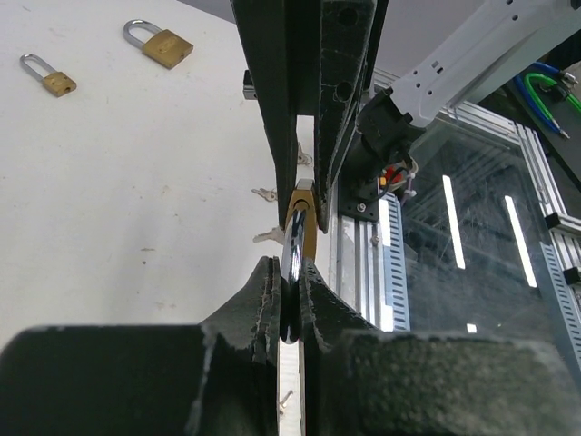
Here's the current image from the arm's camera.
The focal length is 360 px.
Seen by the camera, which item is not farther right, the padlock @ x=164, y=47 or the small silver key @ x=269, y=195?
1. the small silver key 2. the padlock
2
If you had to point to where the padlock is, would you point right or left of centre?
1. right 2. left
2
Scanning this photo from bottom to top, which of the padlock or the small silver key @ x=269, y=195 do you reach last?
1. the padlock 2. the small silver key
1
